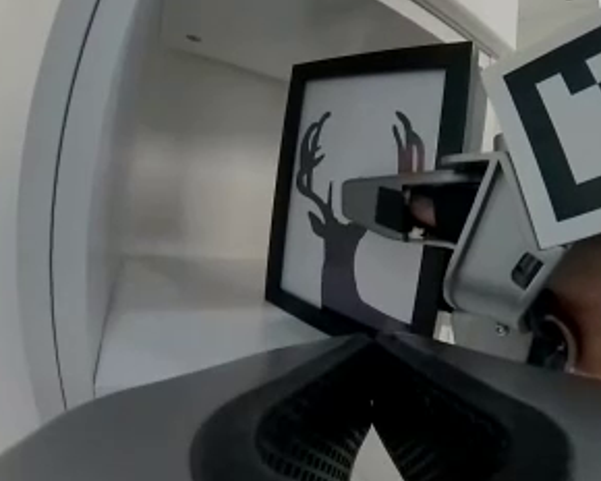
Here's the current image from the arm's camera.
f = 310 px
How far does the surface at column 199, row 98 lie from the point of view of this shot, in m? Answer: 0.34 meters
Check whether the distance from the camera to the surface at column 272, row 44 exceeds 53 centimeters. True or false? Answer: false
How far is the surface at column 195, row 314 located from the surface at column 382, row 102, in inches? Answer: 8 inches
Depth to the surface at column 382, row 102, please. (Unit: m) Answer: 0.18 meters
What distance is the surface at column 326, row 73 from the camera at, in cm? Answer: 21 centimeters
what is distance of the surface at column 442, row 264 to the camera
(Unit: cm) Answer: 16 centimeters
